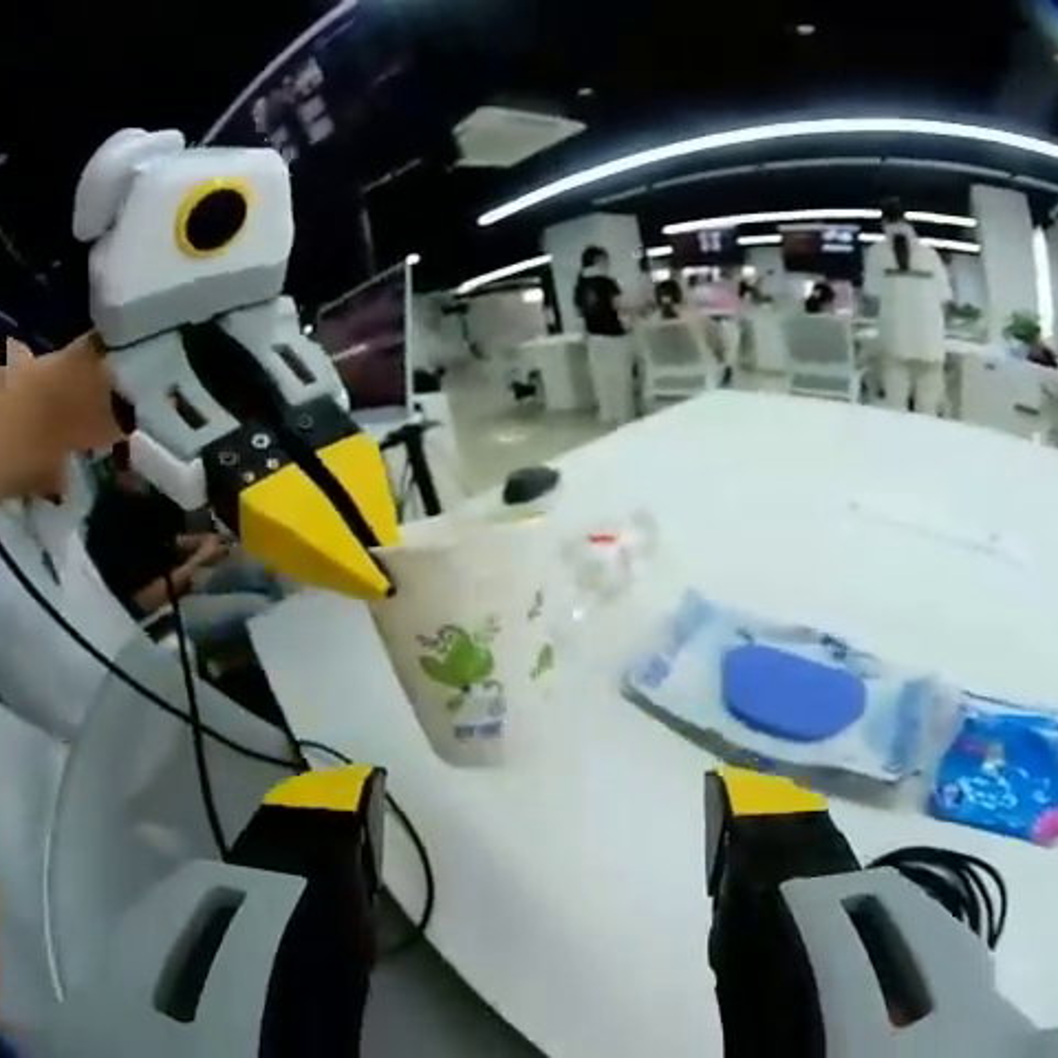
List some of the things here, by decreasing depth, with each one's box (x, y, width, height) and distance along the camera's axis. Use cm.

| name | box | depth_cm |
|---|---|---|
| computer monitor | [670, 227, 75, 42] | 278.9 |
| white office chair | [637, 320, 86, 90] | 262.8 |
| white office chair | [782, 313, 80, 90] | 214.2 |
| computer monitor | [780, 225, 82, 57] | 214.0 |
| black computer mouse | [503, 465, 57, 40] | 67.4 |
| computer monitor | [315, 262, 97, 163] | 66.8 |
| blue wet wipes pack | [624, 591, 328, 194] | 25.9 |

